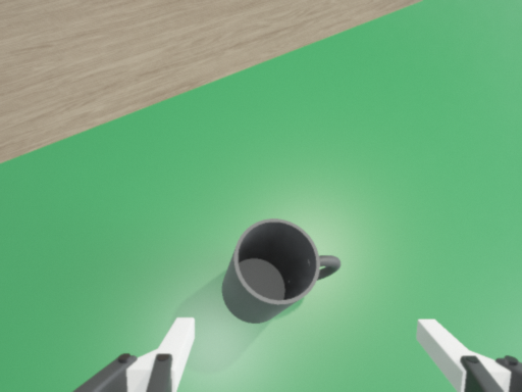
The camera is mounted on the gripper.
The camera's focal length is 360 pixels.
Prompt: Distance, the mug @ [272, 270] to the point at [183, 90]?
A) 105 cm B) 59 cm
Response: A

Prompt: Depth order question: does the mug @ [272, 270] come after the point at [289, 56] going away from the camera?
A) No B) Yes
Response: A

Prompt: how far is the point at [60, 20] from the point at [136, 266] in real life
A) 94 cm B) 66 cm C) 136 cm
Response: C

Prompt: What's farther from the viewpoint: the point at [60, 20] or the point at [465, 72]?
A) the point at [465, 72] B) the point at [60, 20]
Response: B

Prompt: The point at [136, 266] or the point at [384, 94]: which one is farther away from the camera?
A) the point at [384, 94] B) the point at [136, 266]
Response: A

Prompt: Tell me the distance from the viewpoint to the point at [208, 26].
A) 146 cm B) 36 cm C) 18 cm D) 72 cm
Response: A

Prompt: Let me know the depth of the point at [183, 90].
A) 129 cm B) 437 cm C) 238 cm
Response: A

